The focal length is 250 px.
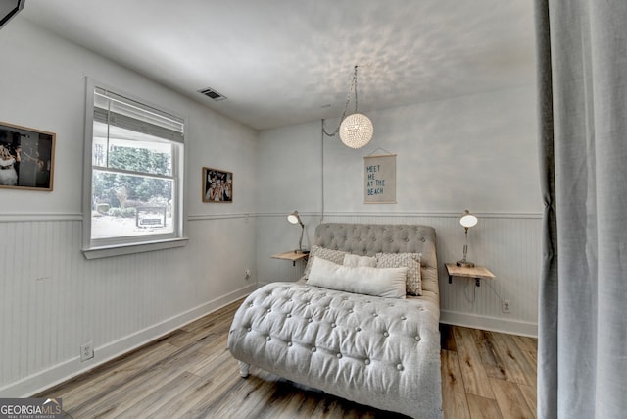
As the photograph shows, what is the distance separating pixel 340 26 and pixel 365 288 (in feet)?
6.61

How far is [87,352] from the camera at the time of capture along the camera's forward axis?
78.9 inches

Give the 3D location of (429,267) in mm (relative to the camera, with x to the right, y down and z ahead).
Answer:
(1201, 598, 2605)

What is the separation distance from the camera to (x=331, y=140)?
3.57m

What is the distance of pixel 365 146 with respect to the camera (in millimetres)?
3334

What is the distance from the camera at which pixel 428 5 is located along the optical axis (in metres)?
1.61

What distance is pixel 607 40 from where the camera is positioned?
351 mm

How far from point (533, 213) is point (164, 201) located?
388cm

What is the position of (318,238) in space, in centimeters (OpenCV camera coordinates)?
(7, 38, 324)

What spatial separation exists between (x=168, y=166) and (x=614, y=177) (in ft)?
10.4

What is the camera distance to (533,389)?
1.78 meters

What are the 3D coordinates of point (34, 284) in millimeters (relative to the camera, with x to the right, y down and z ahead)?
(-1941, 518, 1753)

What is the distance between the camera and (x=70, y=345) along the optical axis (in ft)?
6.29

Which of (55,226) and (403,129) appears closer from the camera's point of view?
(55,226)

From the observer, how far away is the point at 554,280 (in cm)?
51

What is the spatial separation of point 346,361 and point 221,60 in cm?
250

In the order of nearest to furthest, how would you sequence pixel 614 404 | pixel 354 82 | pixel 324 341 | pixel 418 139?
pixel 614 404
pixel 324 341
pixel 354 82
pixel 418 139

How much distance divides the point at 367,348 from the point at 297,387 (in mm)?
747

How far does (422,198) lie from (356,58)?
5.74 ft

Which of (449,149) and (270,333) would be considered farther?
(449,149)

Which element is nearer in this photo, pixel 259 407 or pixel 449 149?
pixel 259 407

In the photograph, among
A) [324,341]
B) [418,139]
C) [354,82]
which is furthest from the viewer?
[418,139]

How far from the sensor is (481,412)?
1588 mm
